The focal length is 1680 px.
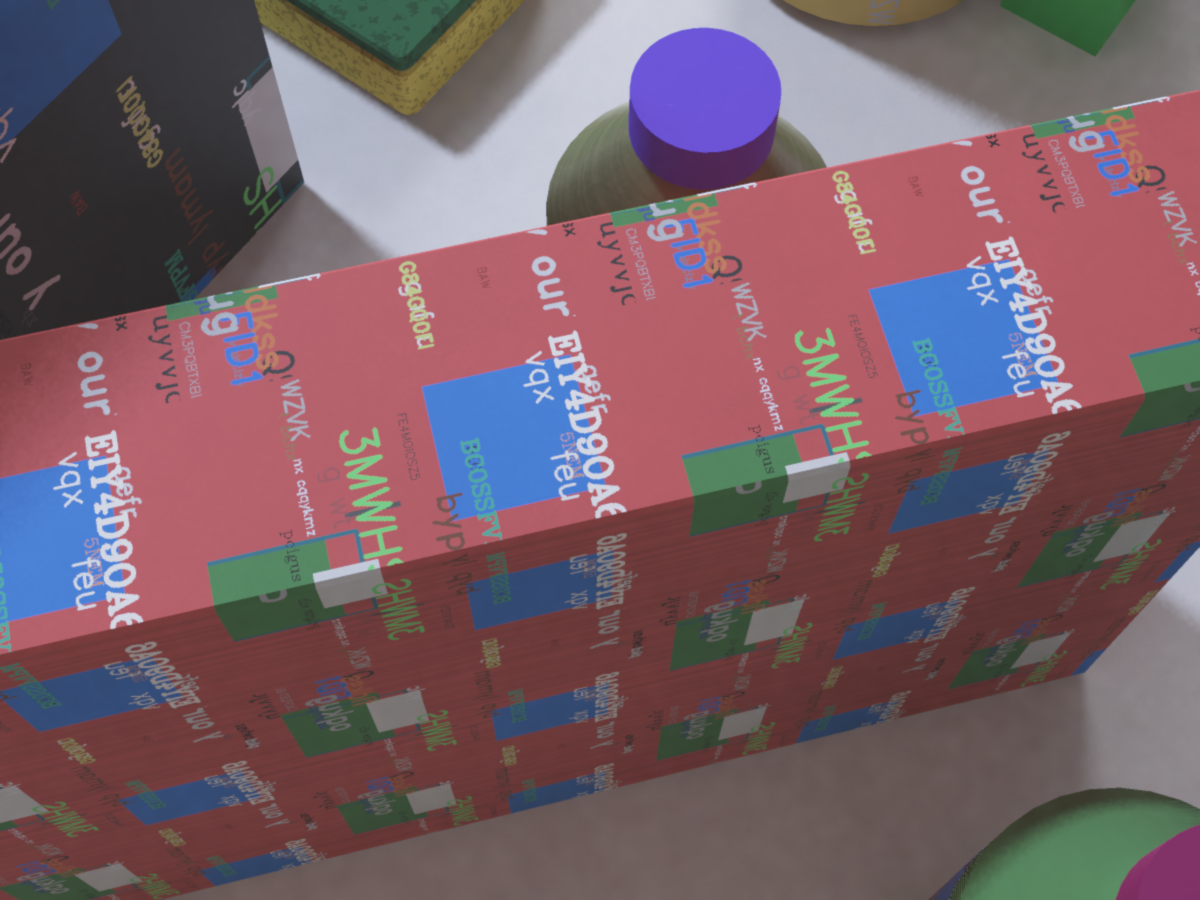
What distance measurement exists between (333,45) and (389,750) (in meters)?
0.241

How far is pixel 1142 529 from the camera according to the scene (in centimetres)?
33.0

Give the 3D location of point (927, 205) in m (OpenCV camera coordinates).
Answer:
(0.054, -0.041, 0.280)

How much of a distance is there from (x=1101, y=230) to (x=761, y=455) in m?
0.071

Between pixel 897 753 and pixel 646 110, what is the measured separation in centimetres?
18.5

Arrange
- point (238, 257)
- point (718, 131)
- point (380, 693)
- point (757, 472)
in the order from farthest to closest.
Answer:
1. point (238, 257)
2. point (718, 131)
3. point (380, 693)
4. point (757, 472)

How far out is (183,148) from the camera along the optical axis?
0.431 m

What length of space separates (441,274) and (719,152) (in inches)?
3.06

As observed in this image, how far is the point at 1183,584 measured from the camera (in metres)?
0.445

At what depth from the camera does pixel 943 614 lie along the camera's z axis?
35.0 centimetres

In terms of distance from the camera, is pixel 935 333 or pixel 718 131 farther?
pixel 718 131

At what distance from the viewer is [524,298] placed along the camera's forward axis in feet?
0.892

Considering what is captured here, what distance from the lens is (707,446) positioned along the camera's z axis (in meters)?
0.261

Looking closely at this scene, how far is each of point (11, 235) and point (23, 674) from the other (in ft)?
0.549

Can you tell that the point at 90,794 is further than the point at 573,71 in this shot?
No

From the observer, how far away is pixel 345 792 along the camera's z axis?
36.1cm

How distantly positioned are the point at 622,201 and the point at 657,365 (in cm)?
9.2

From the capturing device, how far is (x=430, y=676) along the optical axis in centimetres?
30.3

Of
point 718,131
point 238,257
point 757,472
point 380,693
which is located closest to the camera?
point 757,472

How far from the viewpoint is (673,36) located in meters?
0.338

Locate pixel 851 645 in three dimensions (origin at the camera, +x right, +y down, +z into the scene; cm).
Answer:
(5.3, 4.1, 35.5)

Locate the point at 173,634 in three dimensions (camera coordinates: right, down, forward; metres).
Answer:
(-0.064, 0.028, 0.254)
